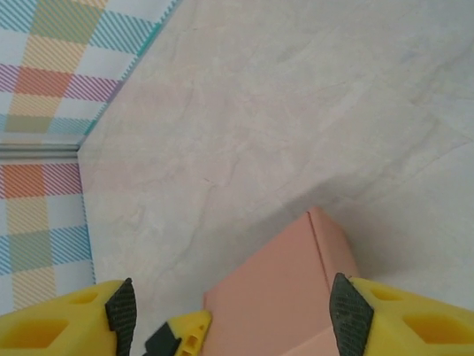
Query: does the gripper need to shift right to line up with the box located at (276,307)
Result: Yes.
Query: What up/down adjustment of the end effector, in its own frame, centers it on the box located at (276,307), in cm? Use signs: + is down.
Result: 13.1
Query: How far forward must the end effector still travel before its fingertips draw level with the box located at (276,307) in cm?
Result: 11.3
